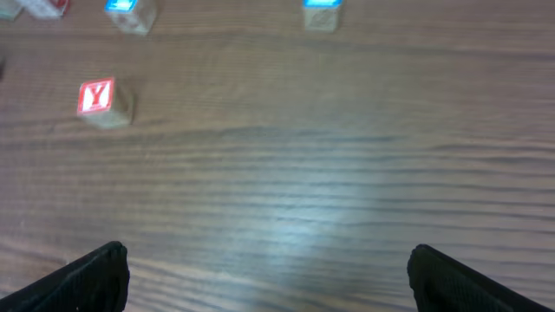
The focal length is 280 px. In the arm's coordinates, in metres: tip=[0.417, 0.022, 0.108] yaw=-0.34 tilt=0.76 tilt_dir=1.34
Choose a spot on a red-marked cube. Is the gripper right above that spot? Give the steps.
Red-marked cube: pixel (105, 107)
Where the gripper would land: (290, 254)
Error right in the image ≈ -0.150 m
Error up in the image ≈ 0.111 m
Image right, in the arm's axes = (cos(yaw), sin(yaw)) = (cos(-0.34), sin(-0.34)) = (0.943, -0.333)
Image up, in the arm's axes = (-sin(yaw), cos(yaw)) = (0.333, 0.943)
Move = error right × image right + error up × image up = -0.150 × (0.943, -0.333) + 0.111 × (0.333, 0.943) = (-0.104, 0.155) m
Goal = tip + move = (0.417, 0.022) + (-0.104, 0.155) = (0.313, 0.177) m
Length of the move = √((-0.104)² + 0.155²) = 0.187 m
Lined up (within 0.02 m)? 0.187 ≥ 0.02, so no
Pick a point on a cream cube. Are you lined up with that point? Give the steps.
Cream cube: pixel (132, 13)
Where the gripper would land: (290, 254)
Error right in the image ≈ -0.147 m
Error up in the image ≈ 0.212 m
Image right, in the arm's axes = (cos(yaw), sin(yaw)) = (cos(-0.34), sin(-0.34)) = (0.943, -0.333)
Image up, in the arm's axes = (-sin(yaw), cos(yaw)) = (0.333, 0.943)
Move = error right × image right + error up × image up = -0.147 × (0.943, -0.333) + 0.212 × (0.333, 0.943) = (-0.068, 0.249) m
Goal = tip + move = (0.417, 0.022) + (-0.068, 0.249) = (0.349, 0.271) m
Length of the move = √((-0.068)² + 0.249²) = 0.258 m
Lined up (within 0.02 m)? 0.258 ≥ 0.02, so no
